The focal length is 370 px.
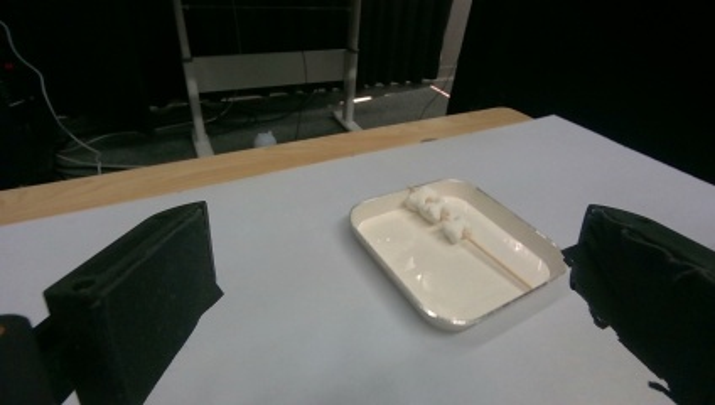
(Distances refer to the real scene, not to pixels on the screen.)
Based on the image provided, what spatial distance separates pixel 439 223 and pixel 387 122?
1698mm

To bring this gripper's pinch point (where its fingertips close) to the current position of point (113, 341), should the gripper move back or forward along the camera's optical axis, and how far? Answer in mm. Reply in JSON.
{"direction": "back", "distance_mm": 57}

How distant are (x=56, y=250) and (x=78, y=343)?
311 millimetres

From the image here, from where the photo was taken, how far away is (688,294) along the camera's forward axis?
0.057 metres

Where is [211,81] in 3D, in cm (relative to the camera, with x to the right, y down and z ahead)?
(-63.2, -52.5, 158.0)

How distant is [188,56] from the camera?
4.792ft

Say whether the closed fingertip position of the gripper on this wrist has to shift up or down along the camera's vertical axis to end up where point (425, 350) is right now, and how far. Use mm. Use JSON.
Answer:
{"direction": "down", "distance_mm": 92}

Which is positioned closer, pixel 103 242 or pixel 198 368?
pixel 198 368

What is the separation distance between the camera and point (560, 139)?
540 mm

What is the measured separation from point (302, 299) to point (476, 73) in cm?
130.7

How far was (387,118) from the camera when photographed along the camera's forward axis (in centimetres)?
204.0

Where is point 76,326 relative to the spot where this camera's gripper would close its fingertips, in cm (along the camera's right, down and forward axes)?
(-5.1, 1.1, -6.0)

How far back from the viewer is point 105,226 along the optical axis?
31.9cm

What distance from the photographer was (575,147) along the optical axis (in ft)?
1.716

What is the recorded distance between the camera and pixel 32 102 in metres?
1.360

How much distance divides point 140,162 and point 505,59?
1.499 metres

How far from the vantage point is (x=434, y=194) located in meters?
0.363

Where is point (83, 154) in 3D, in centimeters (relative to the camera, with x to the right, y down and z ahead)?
(-119.0, -21.1, 157.6)

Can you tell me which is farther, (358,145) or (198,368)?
(358,145)

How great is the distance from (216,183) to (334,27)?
1.649 m

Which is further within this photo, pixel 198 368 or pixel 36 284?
pixel 36 284

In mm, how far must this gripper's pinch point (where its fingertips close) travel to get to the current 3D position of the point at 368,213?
237

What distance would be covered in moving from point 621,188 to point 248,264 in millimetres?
439

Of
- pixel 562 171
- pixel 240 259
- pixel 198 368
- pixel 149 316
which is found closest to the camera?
pixel 149 316

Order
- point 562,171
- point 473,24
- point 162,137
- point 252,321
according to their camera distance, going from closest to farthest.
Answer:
point 252,321, point 562,171, point 473,24, point 162,137

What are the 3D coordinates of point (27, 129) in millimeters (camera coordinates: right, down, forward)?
(-1193, -267, 1315)

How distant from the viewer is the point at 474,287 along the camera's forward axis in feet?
0.962
